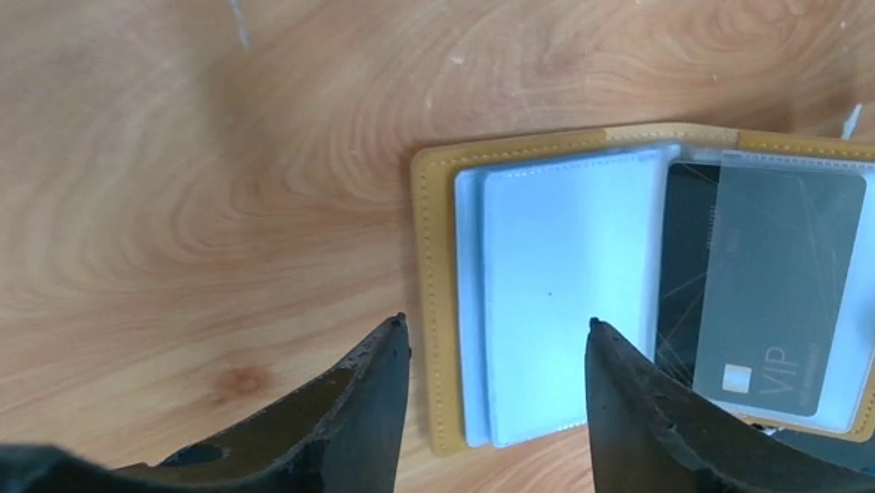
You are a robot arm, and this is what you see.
**Question:** Need the left-right offset of the dark credit card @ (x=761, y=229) wrt the fingertips.
**Answer:** Probably 78 millimeters to the right.

**Question:** How far forward along the tool axis does the dark credit card sit relative to the gripper's fingertips?
**Answer:** It's 47 millimeters.

